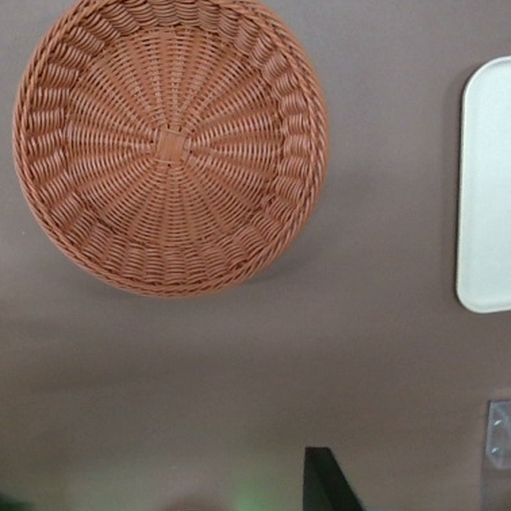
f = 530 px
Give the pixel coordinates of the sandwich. There isn't a sandwich in this view.
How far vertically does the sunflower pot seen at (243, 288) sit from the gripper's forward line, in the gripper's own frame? No sunflower pot in view, so I can't say.
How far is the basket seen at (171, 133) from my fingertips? 0.410 meters.
